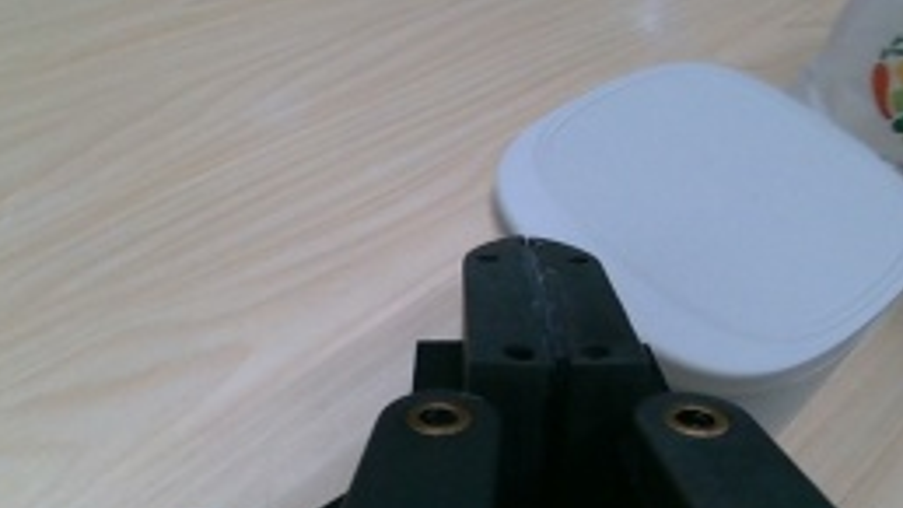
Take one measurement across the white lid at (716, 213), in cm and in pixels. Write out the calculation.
True span ~ 7.2 cm
Edges: (586, 98), (854, 334)
Apparent span = sqrt((854 - 586)**2 + (334 - 98)**2) = 357 px
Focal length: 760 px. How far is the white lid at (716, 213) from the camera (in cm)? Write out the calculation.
Distance = focal length * true span / apparent span = 760 * 7.2 / 357 = 15.3 cm
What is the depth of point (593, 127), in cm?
15.7
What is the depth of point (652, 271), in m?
0.134
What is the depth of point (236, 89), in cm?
33.1
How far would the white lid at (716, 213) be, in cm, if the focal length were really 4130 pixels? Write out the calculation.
Distance = focal length * true span / apparent span = 4130 * 7.2 / 357 = 83.3 cm
